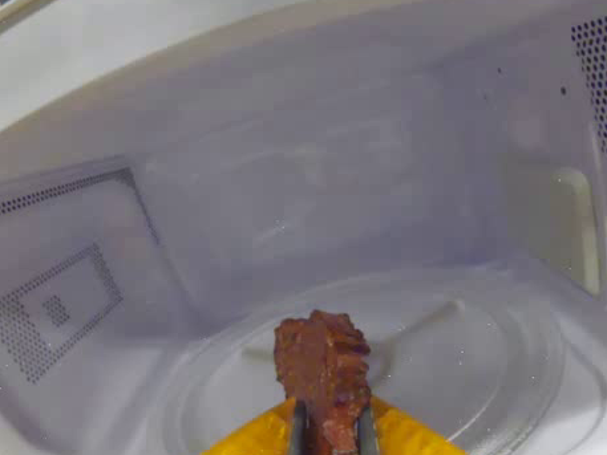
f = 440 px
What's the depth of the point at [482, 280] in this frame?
30.0 cm
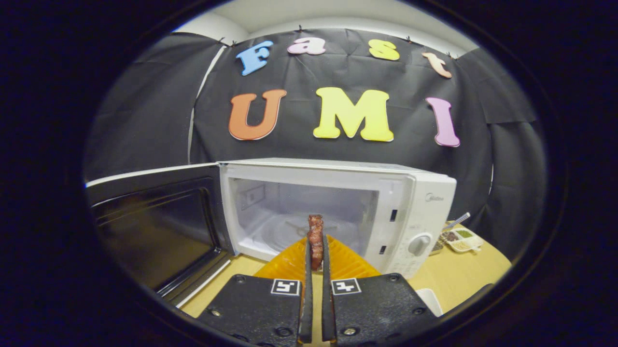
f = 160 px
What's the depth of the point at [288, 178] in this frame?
23.4 cm
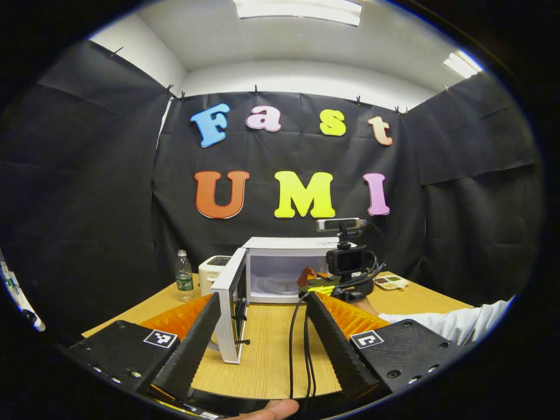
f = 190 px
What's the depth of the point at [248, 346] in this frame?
32.2 cm
